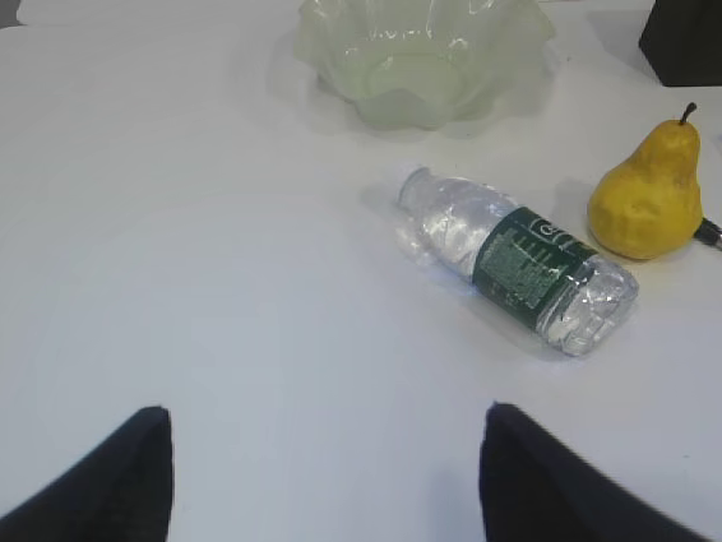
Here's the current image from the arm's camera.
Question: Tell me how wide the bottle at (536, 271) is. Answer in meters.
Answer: roughly 0.058 meters

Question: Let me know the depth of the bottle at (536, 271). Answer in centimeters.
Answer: roughly 36.6 centimeters

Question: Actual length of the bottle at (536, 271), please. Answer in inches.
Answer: roughly 6.5 inches

